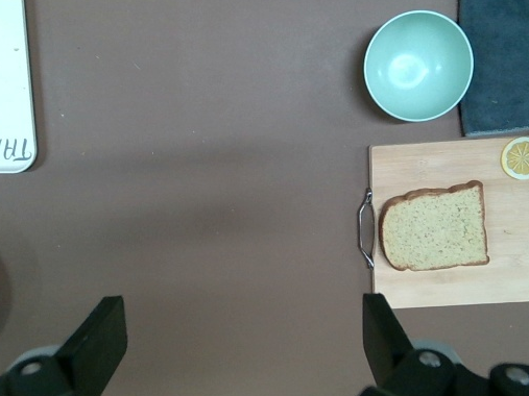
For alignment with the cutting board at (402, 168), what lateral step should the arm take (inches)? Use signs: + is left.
-7.6

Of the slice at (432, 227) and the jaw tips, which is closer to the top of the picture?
the slice at (432, 227)

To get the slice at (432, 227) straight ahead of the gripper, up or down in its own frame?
down

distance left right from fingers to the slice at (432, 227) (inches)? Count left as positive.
-9.2

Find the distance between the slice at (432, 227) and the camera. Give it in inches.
21.5

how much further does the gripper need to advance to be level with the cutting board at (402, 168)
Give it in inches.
15.1

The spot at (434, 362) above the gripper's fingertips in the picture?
no

